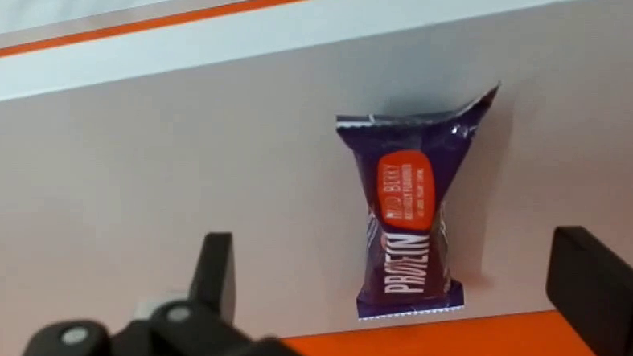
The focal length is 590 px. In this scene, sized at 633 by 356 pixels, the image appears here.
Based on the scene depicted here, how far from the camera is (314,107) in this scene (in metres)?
0.200

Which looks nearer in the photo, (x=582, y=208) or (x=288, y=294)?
(x=582, y=208)

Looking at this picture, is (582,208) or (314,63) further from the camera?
(582,208)

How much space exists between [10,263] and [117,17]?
0.435 meters

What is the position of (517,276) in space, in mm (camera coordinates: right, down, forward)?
(92, 45, 277)

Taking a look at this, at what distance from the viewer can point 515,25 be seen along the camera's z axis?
181 mm

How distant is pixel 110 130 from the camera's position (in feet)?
0.671

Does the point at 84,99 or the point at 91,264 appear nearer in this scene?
the point at 84,99

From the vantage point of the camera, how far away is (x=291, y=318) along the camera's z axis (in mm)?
298

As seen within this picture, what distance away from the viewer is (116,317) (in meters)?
0.292

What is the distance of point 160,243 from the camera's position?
0.823ft

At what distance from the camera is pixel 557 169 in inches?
8.87

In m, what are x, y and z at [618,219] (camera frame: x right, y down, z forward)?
(0.123, 0.017, 0.249)

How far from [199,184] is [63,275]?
93 mm

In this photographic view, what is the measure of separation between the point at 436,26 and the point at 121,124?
0.110 meters

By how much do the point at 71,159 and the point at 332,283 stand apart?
5.10 inches

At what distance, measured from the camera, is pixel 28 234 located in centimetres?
24.4
